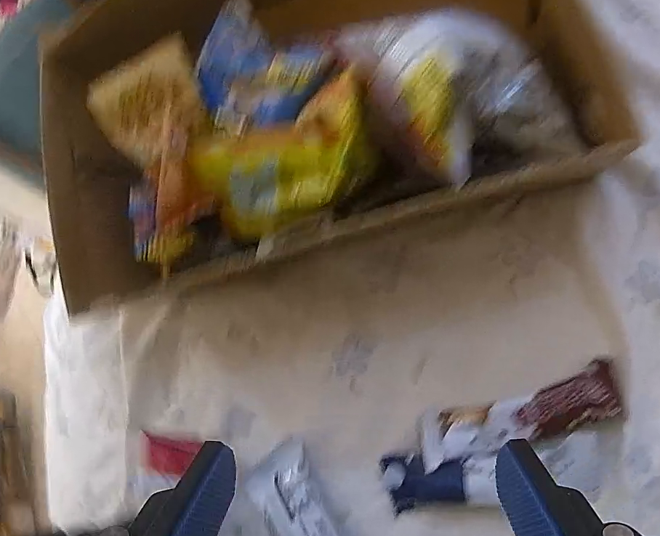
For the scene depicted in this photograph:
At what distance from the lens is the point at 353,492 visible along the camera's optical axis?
0.631 feet

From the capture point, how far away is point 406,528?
17.2cm

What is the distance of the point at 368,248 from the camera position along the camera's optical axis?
0.795 feet

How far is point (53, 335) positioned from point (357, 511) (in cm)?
37.5

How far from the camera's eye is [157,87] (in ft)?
0.737

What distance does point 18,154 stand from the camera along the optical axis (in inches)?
19.89

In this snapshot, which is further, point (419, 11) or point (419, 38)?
point (419, 11)

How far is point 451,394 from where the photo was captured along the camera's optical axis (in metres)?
0.190

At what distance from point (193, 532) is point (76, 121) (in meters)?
0.273

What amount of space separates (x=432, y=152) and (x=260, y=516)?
197mm

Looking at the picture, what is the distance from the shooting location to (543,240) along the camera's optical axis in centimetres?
19.5

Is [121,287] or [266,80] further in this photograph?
[121,287]

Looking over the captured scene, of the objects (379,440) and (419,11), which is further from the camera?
(419,11)

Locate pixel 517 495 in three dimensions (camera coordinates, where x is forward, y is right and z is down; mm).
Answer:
(88, 43, 52)

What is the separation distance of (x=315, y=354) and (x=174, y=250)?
0.096 m

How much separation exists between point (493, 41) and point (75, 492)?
1.358 ft

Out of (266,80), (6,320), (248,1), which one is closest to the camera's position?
(266,80)

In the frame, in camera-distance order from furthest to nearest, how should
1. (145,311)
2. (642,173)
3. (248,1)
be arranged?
1. (145,311)
2. (248,1)
3. (642,173)

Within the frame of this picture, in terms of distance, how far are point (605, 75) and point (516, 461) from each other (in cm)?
13.2

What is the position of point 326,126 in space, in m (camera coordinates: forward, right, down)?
(0.184, -0.002, -0.060)

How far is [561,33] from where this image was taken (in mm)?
162

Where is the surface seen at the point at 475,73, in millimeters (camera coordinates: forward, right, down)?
(157, 55, -78)

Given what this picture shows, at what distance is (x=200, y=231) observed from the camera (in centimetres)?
24.6
